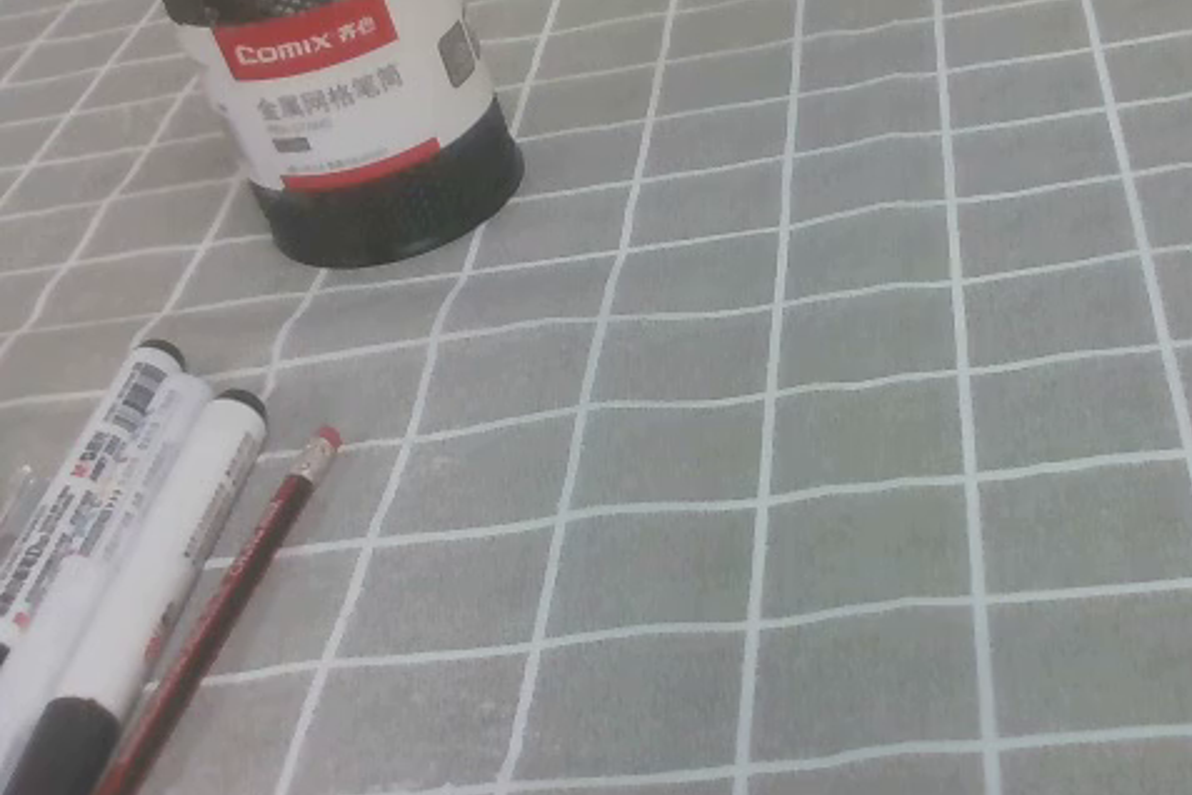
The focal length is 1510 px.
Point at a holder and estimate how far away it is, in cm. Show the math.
Pixel: (351, 96)
Endpoints: (215, 105), (464, 16)
Span in the image = √((464 - 215)² + (105 - 16)²) = 264 px
Physical span ≈ 7.7 cm
Depth = focal length × physical span / span in the image = 1510 × 7.7 / 264 = 44.0 cm
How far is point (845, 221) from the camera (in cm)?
43.8
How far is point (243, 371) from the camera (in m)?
0.439
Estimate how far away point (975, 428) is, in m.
0.357
